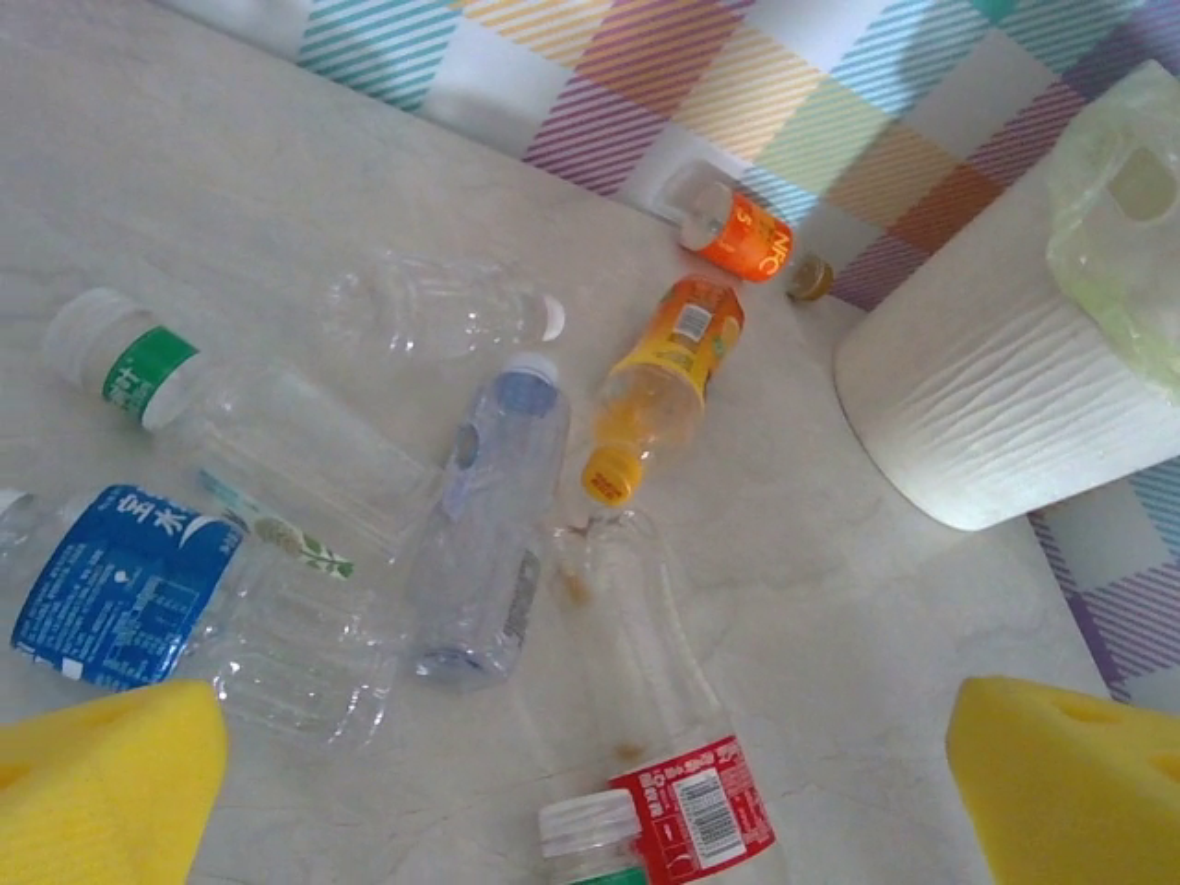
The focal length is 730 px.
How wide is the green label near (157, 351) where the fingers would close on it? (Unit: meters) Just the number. 0.018
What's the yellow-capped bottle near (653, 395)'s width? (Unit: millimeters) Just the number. 59
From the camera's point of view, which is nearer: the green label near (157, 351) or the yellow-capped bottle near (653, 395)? green label
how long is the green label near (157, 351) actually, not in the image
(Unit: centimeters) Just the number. 3.6
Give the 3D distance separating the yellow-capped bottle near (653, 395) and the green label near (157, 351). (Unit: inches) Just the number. 10.1
